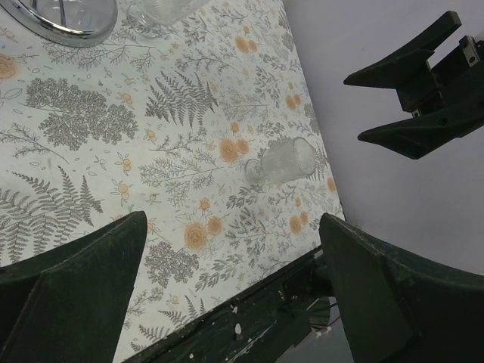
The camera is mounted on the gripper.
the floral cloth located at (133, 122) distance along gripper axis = 10 inches
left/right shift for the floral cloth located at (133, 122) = 6 inches left
